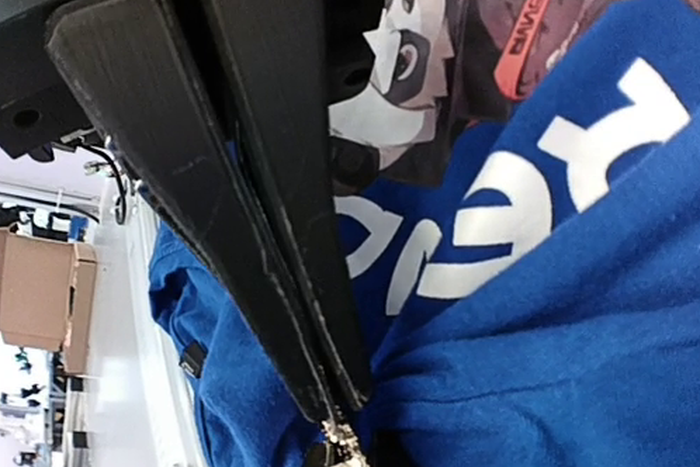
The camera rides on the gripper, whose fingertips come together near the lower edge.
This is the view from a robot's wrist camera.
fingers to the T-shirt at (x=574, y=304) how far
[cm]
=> about 6 centimeters
